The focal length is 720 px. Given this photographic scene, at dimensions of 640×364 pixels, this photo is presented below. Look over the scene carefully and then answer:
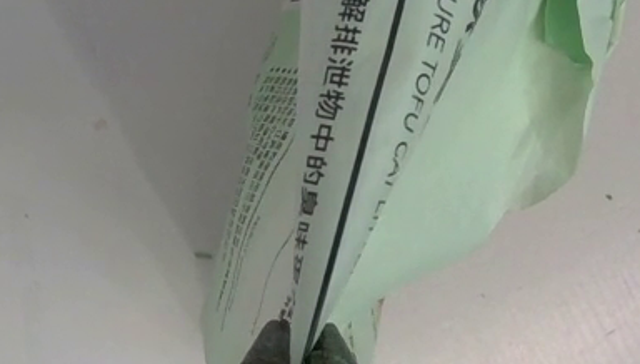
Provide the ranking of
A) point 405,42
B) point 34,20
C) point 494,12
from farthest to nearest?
point 34,20, point 494,12, point 405,42

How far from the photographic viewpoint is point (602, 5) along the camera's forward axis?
0.163 m

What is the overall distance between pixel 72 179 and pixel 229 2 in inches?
4.13

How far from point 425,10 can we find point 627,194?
24.5cm

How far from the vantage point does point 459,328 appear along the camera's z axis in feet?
1.083

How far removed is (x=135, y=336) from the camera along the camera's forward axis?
1.063ft

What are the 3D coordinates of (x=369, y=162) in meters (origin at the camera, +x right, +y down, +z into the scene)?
(0.008, -0.003, 0.121)

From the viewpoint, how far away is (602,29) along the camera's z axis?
164mm

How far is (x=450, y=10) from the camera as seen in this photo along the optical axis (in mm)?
126

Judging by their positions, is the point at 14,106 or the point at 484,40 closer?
the point at 484,40

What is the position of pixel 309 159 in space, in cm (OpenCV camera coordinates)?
(-0.2, -0.4, 12.0)

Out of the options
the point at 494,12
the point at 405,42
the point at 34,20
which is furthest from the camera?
the point at 34,20

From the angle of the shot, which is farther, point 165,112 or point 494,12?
point 165,112

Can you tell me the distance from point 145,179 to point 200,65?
5.6 cm

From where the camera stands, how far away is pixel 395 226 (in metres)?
0.150

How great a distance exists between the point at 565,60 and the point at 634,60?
7.41 inches

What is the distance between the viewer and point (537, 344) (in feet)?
1.089

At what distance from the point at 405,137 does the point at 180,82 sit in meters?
0.213

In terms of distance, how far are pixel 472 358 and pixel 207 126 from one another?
0.162 meters

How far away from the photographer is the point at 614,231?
33.2 centimetres

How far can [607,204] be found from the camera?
33.2cm

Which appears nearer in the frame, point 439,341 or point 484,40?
point 484,40

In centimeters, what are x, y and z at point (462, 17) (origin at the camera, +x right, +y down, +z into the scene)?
(2.5, -2.9, 13.0)
